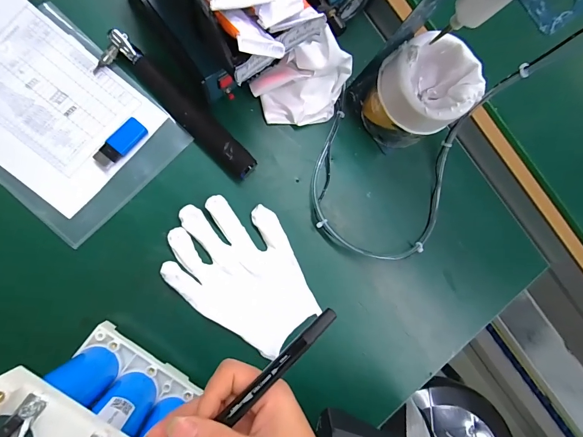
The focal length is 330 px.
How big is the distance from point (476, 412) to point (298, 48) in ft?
2.152

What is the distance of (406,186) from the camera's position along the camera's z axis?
15.80 inches

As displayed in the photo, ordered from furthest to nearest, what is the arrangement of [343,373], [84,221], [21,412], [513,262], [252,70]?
[513,262]
[343,373]
[84,221]
[252,70]
[21,412]

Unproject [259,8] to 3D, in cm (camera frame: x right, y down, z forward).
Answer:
(-2.3, -15.2, 23.5)

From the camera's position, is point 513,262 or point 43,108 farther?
point 513,262

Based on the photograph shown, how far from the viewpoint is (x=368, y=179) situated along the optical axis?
0.393 metres

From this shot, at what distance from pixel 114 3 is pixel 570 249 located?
59.0 cm

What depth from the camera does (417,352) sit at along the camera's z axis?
1.250 feet

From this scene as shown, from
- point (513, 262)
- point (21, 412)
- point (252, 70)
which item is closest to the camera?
point (21, 412)

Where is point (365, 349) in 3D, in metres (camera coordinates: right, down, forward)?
(0.087, 0.153, 0.381)

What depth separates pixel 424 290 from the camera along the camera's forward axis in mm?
385

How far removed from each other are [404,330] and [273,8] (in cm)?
35.2

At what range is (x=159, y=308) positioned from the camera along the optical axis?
0.338m

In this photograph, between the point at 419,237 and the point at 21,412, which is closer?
the point at 21,412

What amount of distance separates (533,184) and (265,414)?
1.270ft

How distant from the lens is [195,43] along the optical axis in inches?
11.67

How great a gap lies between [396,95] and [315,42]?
101 mm

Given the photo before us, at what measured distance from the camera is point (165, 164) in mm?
348

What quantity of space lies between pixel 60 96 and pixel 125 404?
11.90 inches

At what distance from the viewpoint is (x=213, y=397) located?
0.197m

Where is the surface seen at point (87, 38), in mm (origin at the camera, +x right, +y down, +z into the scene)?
(-218, -192, 347)

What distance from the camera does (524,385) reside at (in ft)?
2.448

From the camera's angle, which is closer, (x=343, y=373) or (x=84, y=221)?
(x=84, y=221)
